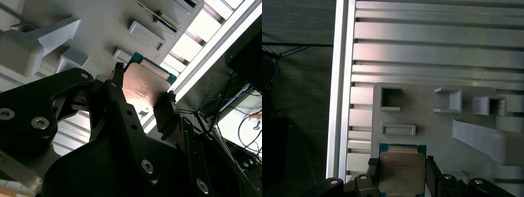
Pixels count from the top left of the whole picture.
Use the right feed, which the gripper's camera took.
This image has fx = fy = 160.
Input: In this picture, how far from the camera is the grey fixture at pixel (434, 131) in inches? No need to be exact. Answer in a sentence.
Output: In camera coordinates, the grey fixture at pixel (434, 131) has a depth of 11 inches.
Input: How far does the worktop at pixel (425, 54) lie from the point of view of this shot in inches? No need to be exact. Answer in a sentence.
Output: The distance from the camera to the worktop at pixel (425, 54) is 12 inches.
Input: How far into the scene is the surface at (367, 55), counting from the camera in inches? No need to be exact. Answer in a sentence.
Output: Judging by eye, the surface at (367, 55) is 12 inches from the camera.
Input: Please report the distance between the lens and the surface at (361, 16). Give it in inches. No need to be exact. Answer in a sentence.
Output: In this image, the depth of the surface at (361, 16) is roughly 12 inches.
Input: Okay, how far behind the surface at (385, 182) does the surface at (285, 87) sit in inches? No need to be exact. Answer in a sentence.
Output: With the surface at (385, 182) set to zero depth, the surface at (285, 87) sits at 40 inches.
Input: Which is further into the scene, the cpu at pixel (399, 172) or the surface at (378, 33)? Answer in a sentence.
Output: Comparing the surface at (378, 33) and the cpu at pixel (399, 172), the more distant object is the surface at (378, 33).
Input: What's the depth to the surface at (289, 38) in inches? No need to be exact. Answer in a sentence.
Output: The surface at (289, 38) is at a depth of 47 inches.
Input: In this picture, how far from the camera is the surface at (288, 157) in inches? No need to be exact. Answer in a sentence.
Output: The depth of the surface at (288, 157) is 45 inches.
